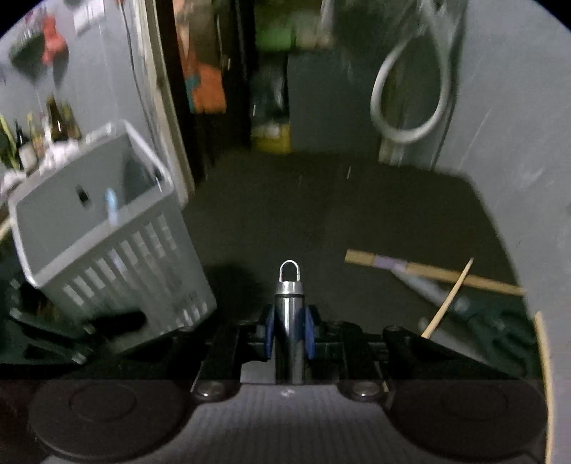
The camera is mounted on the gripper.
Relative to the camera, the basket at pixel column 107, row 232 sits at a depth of 0.13 metres.
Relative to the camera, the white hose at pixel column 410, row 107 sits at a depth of 0.57 metres.
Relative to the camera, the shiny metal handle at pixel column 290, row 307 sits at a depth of 0.13 metres.
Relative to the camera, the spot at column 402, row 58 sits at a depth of 0.46 metres.
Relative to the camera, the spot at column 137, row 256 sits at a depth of 0.15 metres.
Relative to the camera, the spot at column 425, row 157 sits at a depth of 0.64 metres.
